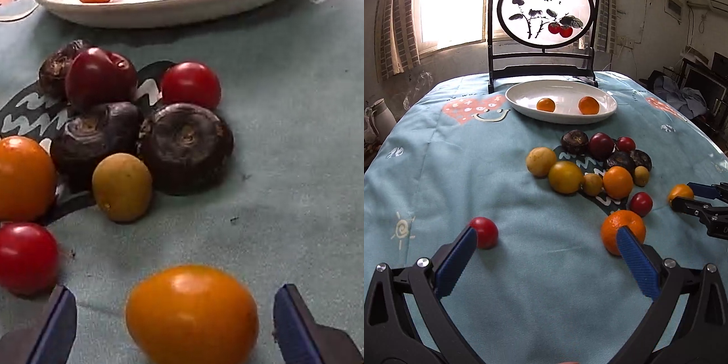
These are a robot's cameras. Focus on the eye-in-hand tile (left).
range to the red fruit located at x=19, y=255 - 14.4 cm.
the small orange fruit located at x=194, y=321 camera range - 10.9 cm.
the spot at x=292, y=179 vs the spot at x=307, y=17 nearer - The spot at x=292, y=179.
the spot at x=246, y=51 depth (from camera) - 24.6 cm.
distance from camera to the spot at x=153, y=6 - 23.8 cm.
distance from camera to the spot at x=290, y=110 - 20.2 cm.
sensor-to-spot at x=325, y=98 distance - 20.4 cm.
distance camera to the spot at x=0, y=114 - 24.4 cm.
